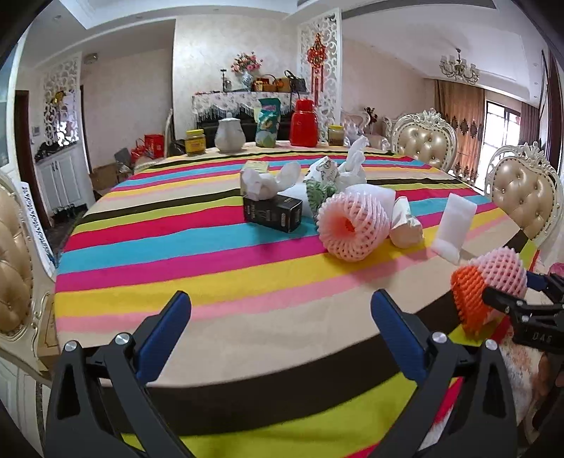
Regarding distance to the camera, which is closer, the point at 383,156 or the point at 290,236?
the point at 290,236

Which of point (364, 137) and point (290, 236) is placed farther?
point (364, 137)

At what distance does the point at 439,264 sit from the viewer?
0.241 metres

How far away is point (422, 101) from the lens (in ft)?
12.505

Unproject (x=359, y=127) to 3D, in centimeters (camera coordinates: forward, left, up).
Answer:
(326.0, -134.0, 179.9)

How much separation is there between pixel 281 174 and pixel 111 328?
0.960 ft

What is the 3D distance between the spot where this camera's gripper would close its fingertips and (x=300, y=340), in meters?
0.066

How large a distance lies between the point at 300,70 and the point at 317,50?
0.447m

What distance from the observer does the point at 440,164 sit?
108.6cm

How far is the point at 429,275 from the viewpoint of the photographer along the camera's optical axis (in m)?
0.225

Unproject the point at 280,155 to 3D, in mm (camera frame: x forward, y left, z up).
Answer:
(777, 5, 285)

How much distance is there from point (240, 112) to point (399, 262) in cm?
259.7

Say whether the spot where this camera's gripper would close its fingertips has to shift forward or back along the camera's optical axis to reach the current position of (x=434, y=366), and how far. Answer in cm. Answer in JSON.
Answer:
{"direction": "back", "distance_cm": 8.2}

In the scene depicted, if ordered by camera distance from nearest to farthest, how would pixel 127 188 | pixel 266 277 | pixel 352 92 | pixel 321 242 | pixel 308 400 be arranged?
pixel 308 400, pixel 266 277, pixel 321 242, pixel 127 188, pixel 352 92

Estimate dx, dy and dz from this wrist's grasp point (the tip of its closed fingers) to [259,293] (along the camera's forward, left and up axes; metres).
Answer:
(0.079, 0.022, -0.027)

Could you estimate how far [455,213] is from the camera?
0.250 m

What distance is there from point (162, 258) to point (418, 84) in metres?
5.983

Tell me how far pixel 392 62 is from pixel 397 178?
15.204ft

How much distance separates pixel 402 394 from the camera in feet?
0.360

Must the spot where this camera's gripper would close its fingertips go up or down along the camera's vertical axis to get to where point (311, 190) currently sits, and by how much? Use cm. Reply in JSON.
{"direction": "up", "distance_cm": 9.4}

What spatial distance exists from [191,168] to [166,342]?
0.658 metres

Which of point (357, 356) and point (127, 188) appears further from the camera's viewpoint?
point (127, 188)

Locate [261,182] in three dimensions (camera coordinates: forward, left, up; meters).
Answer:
(0.285, 0.027, 0.066)

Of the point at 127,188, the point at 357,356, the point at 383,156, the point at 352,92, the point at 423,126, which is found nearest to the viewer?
the point at 357,356

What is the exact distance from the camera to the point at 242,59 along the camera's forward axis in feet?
6.848

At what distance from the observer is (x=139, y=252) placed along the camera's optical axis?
25.6 centimetres

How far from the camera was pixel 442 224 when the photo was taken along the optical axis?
0.270m
